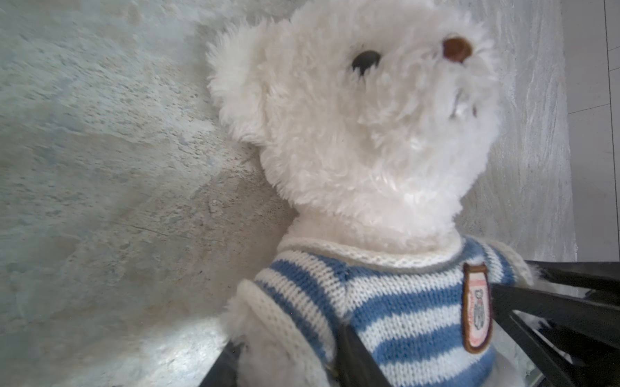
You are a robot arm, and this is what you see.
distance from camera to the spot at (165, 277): 12 cm
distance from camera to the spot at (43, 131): 9 cm
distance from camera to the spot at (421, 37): 8 cm
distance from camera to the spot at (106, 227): 10 cm
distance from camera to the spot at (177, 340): 12 cm
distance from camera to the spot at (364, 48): 10 cm
